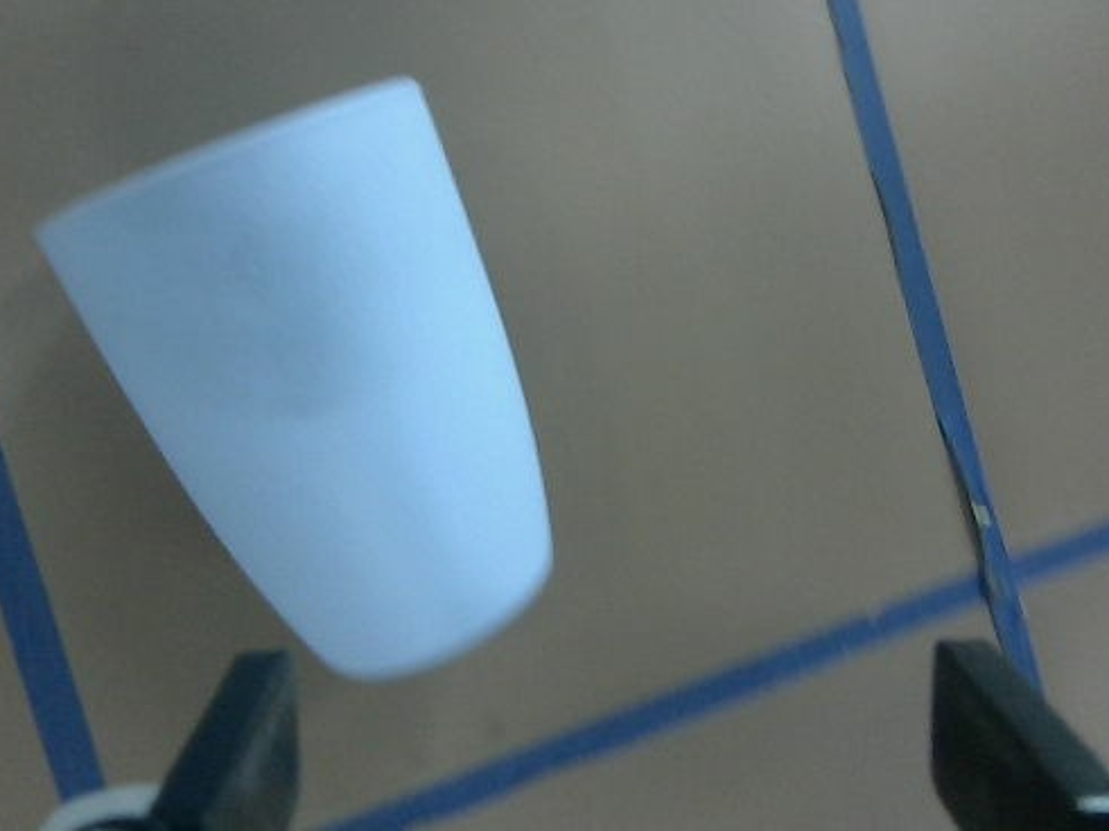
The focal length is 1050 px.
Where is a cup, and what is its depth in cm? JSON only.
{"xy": [281, 294], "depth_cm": 19.1}
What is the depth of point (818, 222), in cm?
28.5
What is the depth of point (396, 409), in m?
0.201
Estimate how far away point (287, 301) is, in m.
0.192
